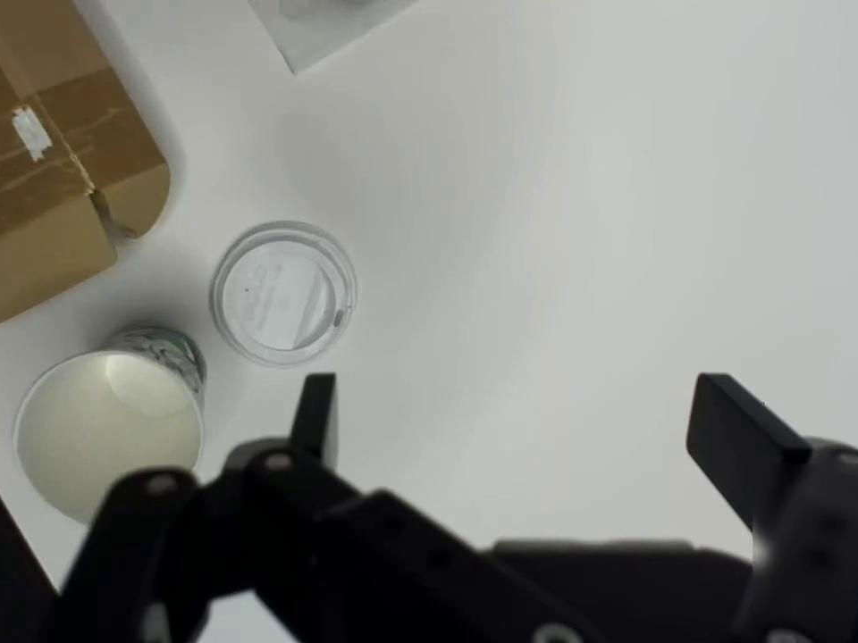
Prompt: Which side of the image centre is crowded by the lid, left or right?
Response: left

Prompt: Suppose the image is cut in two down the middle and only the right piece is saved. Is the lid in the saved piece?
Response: no

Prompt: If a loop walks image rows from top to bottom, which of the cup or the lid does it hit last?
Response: the cup

